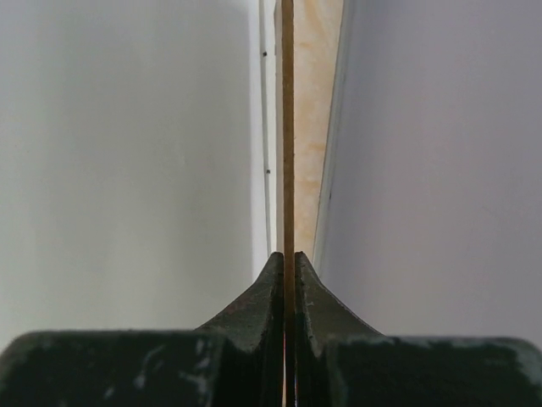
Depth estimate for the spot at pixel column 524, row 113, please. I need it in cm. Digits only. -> 37.0
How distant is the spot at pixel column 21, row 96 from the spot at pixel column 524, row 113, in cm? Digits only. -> 47.3
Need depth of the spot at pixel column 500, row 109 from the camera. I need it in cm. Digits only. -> 39.0
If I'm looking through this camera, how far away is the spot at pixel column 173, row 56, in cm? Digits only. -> 36.9
